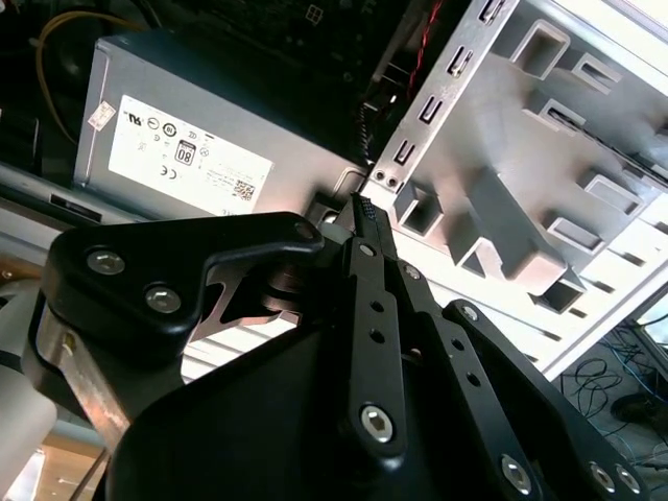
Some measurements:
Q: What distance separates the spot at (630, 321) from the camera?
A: Roughly 134 cm.
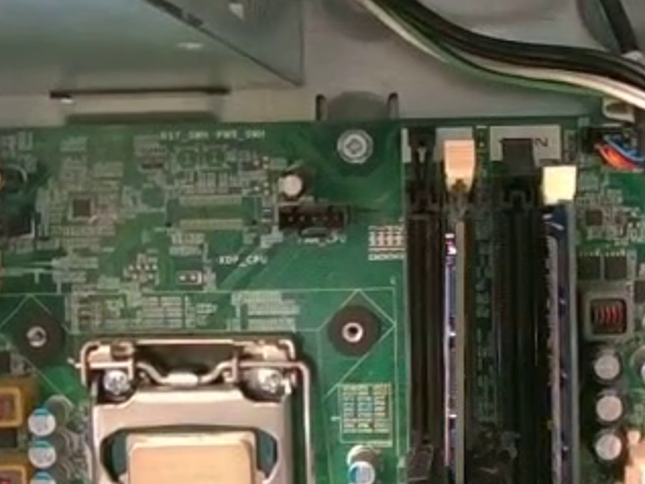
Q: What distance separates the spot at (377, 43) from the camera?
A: Roughly 19 cm.
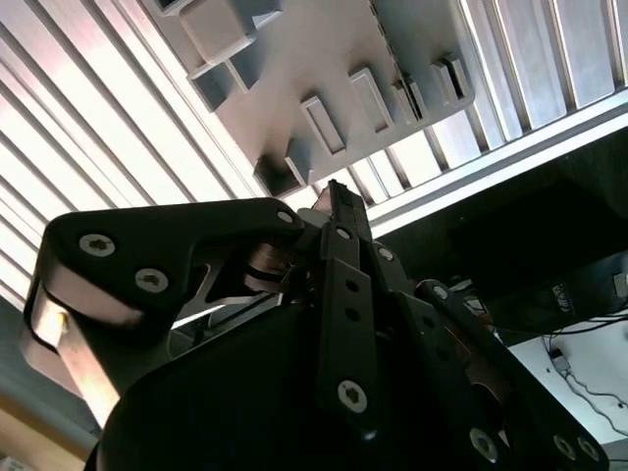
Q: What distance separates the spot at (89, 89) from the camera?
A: Roughly 35 cm.
